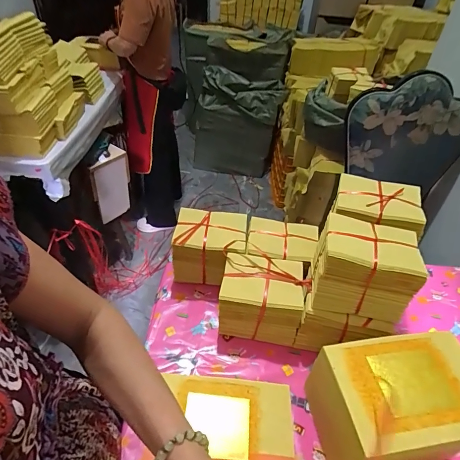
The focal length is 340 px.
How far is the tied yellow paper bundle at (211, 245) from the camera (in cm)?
82.0
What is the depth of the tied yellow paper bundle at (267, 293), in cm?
73.7
